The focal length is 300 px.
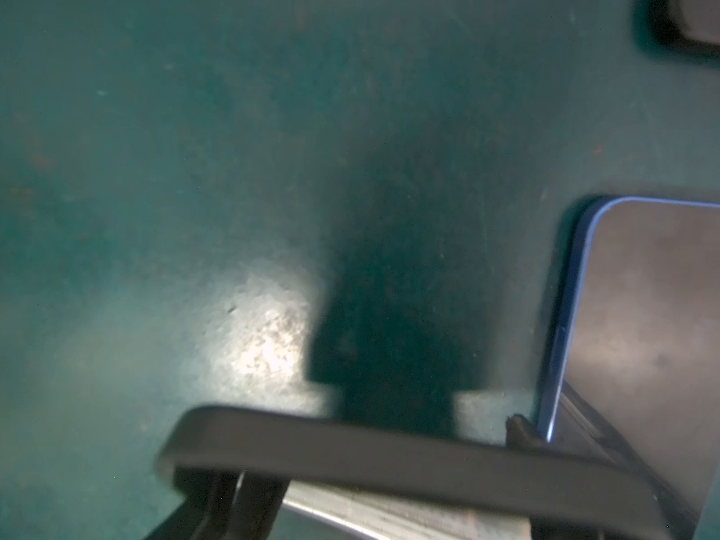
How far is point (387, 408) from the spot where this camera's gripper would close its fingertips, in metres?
0.02

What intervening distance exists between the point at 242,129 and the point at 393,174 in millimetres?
50

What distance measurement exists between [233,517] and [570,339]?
11.8 centimetres

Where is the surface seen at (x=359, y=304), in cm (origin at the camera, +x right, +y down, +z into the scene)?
(0.0, 1.2, 11.0)

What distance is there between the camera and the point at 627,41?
0.09m

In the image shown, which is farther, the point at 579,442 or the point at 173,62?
the point at 579,442

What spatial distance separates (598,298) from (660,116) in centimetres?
5.8

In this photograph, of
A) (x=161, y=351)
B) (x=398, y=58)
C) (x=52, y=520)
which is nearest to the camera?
(x=398, y=58)

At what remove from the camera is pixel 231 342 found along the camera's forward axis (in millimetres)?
114

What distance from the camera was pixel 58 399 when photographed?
122mm

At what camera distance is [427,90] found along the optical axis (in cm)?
9.3

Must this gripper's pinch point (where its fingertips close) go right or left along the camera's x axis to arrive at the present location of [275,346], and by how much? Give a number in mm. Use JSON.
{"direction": "left", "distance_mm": 37}

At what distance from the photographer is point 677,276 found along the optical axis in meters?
0.10

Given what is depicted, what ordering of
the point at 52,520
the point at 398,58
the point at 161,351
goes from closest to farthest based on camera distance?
the point at 398,58
the point at 161,351
the point at 52,520

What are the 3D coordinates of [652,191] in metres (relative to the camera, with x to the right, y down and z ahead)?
(0.099, -0.025, 0.096)

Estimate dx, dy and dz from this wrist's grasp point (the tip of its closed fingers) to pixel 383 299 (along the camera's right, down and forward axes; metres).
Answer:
(0.002, -0.040, 0.013)

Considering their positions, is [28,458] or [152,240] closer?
[152,240]

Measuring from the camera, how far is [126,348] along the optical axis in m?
0.12

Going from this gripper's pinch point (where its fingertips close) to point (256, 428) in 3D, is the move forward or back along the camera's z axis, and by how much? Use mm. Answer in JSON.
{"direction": "back", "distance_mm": 39}

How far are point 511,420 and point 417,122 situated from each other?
10.1cm

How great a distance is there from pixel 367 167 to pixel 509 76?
0.167 feet

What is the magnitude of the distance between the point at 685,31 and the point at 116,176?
18.3 centimetres

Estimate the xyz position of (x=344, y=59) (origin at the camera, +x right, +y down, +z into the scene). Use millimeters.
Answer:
(-5, -60, 92)

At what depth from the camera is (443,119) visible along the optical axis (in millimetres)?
94

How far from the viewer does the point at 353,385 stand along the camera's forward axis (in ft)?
0.38

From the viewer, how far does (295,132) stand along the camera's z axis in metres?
0.10
